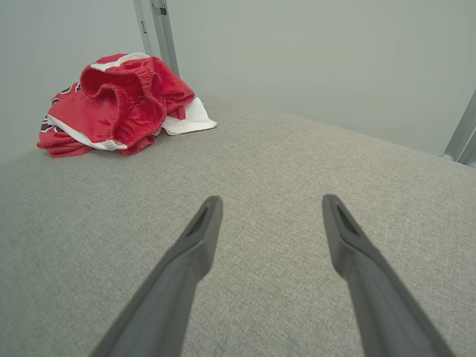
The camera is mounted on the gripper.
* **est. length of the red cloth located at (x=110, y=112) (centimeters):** 21.3
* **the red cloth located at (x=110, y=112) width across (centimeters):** 13.1
